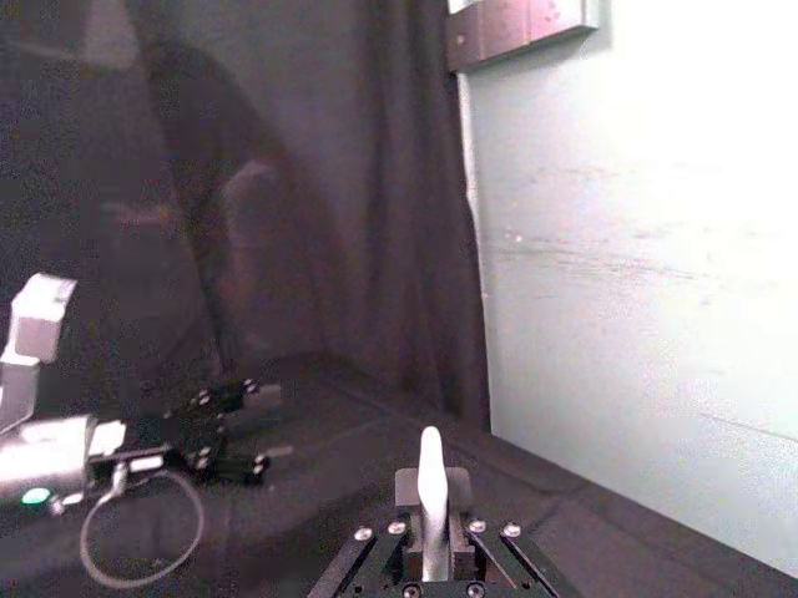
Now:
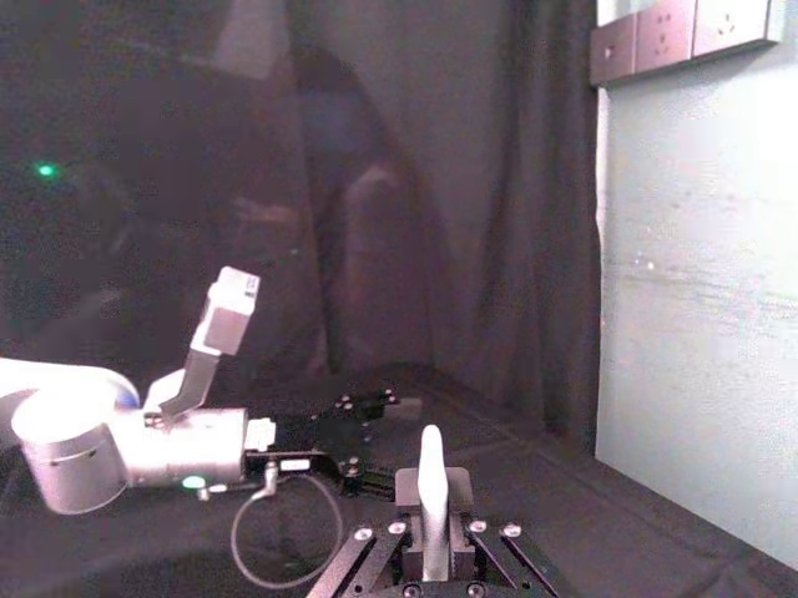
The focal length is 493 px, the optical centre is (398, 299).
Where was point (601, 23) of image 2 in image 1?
[452, 11]
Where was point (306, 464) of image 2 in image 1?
[158, 461]
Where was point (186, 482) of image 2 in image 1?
[27, 497]
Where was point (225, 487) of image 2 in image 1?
[81, 496]
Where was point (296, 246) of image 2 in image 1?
[172, 246]
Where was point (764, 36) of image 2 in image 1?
[583, 22]
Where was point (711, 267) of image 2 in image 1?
[566, 235]
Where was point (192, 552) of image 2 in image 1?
[55, 571]
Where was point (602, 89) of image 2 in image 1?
[461, 74]
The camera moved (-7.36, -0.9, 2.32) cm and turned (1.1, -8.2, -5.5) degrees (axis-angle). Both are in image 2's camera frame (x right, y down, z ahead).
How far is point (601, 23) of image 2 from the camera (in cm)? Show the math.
In image 1: (452, 11)
Lens distortion: small
Without the rotation = (452, 11) rotated by (-1.1, 8.2, 5.5) degrees = (552, 25)
Parallax in x = 552 − 601 = -49 px
Pixels from centre = 552 − 398 = 154 px
Depth = (focal length × move right − pixels from centre × move ahead) / parallax = (493 × (-7.36) − 154 × 2.32) / (-49) = (-3628.48 − 357.28) / (-49) = -3985.76 / (-49) = 81.3 cm
